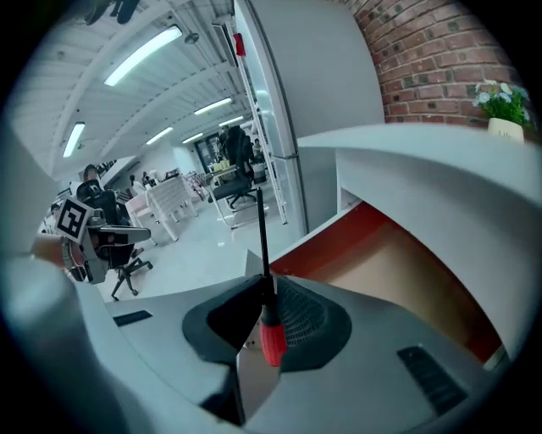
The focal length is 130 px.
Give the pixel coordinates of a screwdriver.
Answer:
(271, 337)

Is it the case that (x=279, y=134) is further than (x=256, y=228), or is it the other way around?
(x=256, y=228)

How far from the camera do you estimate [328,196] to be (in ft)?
1.846

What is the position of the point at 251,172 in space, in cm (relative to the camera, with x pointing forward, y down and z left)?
(189.6, -64.3, 30.5)

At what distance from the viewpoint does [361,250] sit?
0.773 ft

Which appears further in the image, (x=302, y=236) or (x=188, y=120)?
(x=188, y=120)

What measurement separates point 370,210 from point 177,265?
154.3 centimetres

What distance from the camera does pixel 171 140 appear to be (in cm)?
332.3

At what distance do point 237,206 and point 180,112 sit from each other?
363.7cm

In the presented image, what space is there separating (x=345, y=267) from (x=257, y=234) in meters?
1.056

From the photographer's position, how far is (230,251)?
3.678ft

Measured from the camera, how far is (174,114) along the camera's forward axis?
260.4cm

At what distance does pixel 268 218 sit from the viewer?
1.449m

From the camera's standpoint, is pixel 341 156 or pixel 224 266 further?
pixel 224 266

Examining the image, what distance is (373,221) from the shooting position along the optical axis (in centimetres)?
22.8

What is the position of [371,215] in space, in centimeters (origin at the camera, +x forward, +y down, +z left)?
(22.1, 0.3, -20.3)

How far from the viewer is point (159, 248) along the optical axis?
4.776ft

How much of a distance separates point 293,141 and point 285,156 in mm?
65
